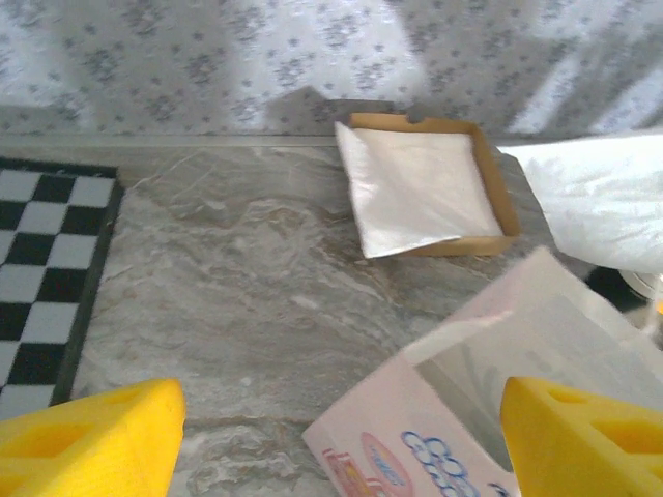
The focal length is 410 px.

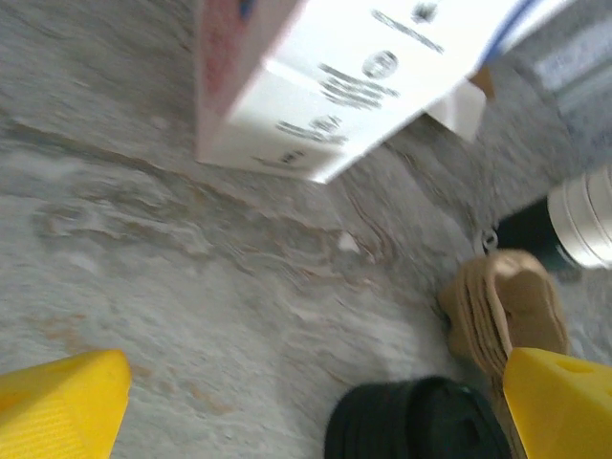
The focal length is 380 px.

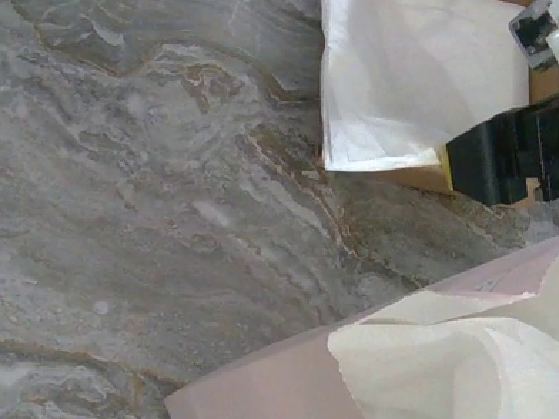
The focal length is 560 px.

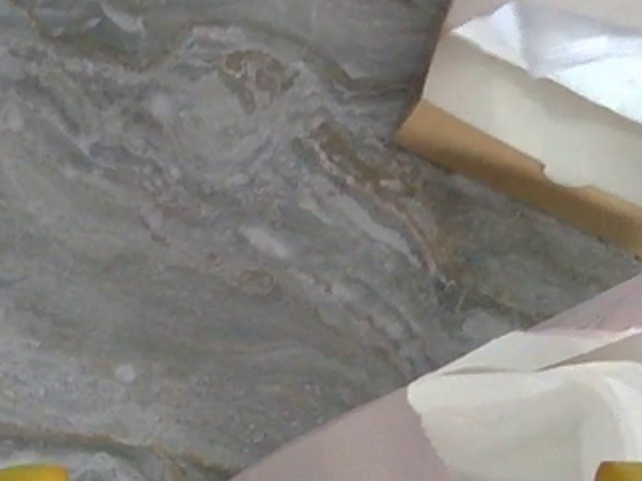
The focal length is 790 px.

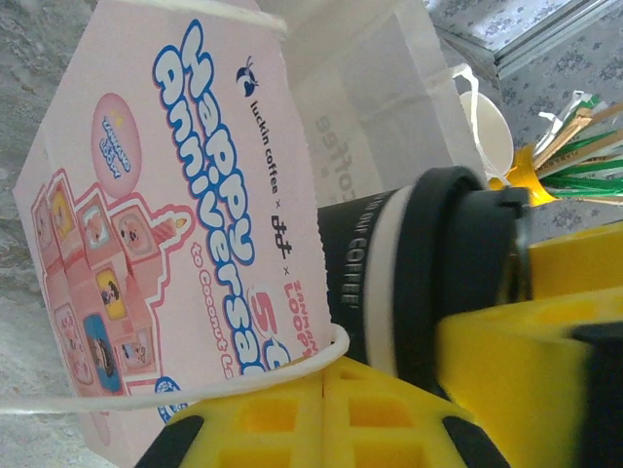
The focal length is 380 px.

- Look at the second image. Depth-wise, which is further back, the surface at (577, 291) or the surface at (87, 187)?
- the surface at (577, 291)
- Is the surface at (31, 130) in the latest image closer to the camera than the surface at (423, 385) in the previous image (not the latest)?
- no
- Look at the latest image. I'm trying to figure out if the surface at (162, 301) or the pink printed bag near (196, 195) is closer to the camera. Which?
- the pink printed bag near (196, 195)
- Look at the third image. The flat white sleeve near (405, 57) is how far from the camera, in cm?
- about 53 cm
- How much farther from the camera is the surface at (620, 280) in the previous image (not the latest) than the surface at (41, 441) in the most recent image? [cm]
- 25 cm
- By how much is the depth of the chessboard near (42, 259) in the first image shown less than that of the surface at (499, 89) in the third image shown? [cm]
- 14 cm
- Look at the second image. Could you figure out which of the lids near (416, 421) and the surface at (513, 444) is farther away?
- the surface at (513, 444)
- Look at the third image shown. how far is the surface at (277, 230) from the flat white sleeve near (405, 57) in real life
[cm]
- about 20 cm
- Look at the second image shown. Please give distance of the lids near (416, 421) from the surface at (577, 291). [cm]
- about 44 cm
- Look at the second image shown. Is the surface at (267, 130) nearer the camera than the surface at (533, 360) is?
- no
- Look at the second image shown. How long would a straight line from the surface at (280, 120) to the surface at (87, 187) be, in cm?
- about 13 cm
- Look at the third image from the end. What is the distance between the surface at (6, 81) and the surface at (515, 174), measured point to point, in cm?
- about 39 cm
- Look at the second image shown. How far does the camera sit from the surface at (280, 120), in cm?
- about 24 cm
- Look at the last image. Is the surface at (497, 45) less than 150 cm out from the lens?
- yes
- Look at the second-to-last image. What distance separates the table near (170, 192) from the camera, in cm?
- about 49 cm
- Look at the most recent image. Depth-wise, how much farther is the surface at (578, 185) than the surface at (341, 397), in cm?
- about 45 cm
